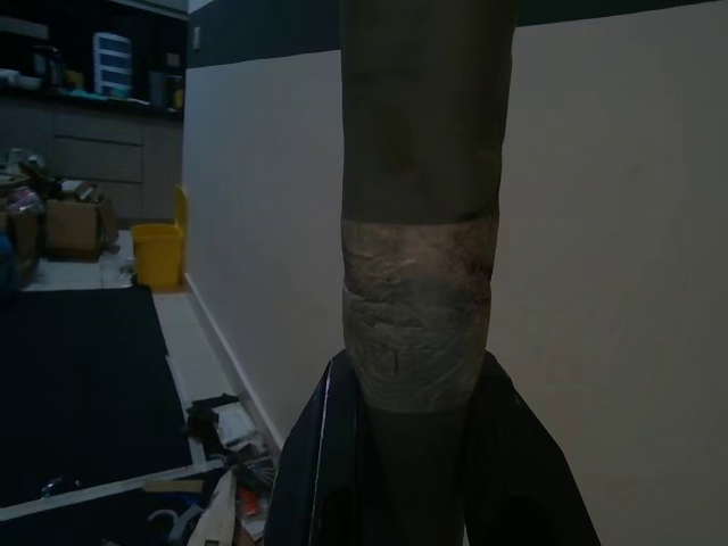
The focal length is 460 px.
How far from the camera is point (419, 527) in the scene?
0.265ft

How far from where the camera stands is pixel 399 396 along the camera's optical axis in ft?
0.236

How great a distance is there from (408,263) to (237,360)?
1.504 m

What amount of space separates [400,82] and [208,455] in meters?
1.304

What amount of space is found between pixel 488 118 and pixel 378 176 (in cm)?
1.7

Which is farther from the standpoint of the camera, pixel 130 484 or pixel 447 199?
pixel 130 484

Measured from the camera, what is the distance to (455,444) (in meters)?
0.075

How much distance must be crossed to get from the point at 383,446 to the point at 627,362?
0.443 meters

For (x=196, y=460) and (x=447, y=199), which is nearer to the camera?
(x=447, y=199)

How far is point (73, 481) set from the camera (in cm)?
106.0

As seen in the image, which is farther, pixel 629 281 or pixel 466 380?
pixel 629 281

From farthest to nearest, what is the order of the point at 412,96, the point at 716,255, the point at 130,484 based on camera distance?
the point at 130,484
the point at 716,255
the point at 412,96

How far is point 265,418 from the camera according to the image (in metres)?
1.227

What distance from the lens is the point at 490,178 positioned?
6.4 centimetres

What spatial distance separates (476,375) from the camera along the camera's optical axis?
0.238 feet

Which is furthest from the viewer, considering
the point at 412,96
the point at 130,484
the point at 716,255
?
the point at 130,484

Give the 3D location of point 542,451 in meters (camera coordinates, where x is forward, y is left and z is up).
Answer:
(0.067, -0.026, -0.027)

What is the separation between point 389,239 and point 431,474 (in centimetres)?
4.1

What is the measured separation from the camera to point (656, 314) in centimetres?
41.8

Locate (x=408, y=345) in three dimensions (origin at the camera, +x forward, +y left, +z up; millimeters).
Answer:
(70, -7, -12)

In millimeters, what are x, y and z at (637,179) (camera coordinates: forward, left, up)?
(428, -258, 84)

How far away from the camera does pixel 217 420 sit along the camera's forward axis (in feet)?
4.205
